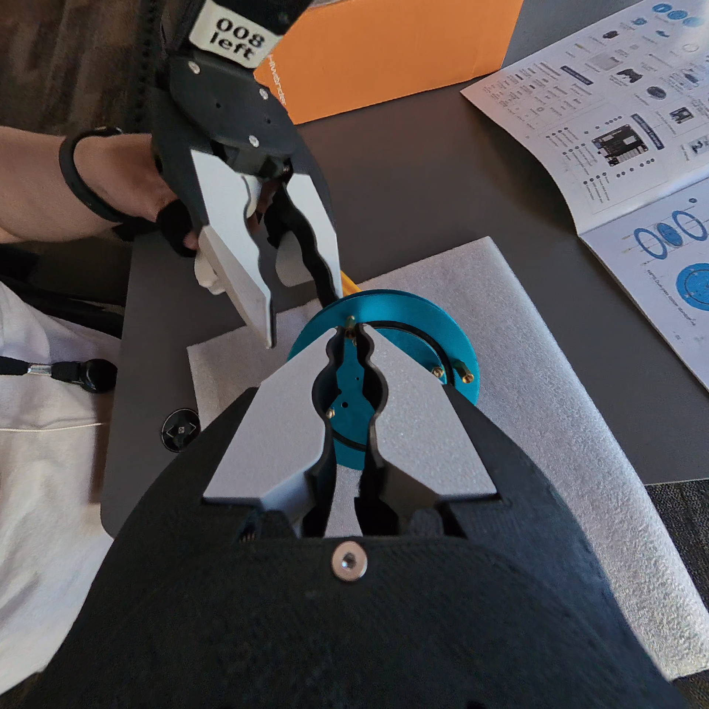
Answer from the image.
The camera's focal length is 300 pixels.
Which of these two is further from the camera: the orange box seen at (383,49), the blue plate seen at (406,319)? orange box
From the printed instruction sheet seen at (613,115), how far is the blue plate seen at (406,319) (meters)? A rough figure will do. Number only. 0.29
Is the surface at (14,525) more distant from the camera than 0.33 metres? No
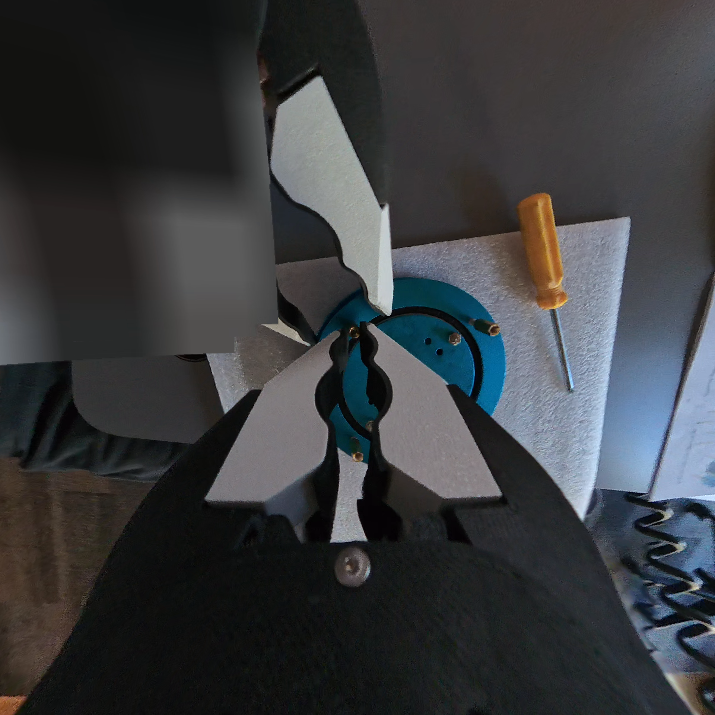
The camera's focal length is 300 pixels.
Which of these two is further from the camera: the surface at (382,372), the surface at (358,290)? surface at (358,290)
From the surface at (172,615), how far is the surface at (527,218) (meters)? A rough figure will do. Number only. 0.22
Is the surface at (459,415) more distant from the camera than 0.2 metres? No
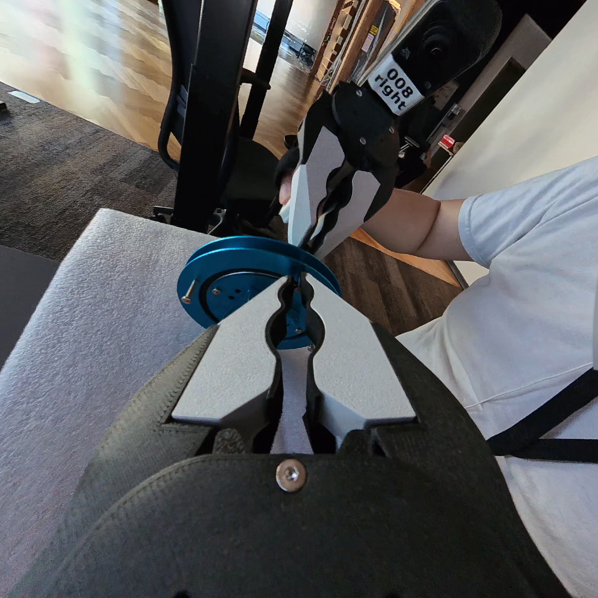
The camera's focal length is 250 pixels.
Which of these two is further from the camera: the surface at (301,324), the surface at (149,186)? surface at (149,186)
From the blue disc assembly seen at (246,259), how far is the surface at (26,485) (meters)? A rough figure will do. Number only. 0.16
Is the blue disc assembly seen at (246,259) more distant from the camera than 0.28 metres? No
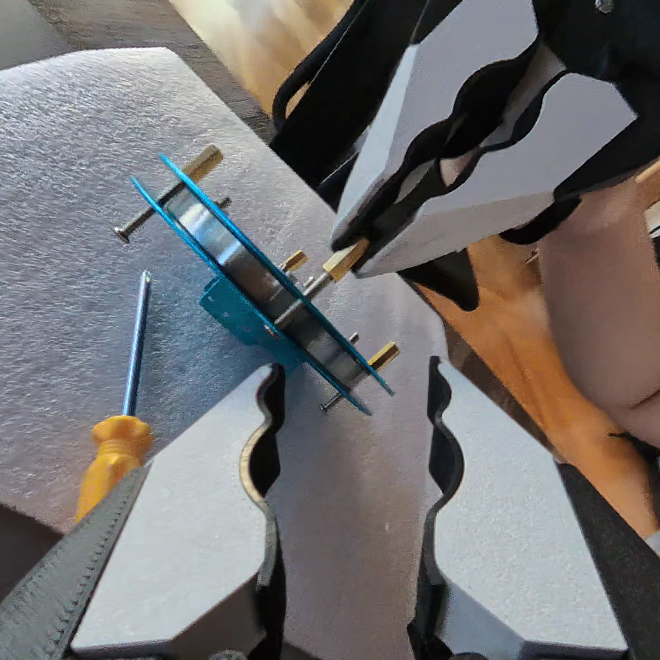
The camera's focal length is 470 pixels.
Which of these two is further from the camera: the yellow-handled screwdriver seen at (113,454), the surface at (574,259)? surface at (574,259)
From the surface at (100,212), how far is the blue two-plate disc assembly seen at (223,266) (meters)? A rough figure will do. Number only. 0.11
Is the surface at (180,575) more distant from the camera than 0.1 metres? No
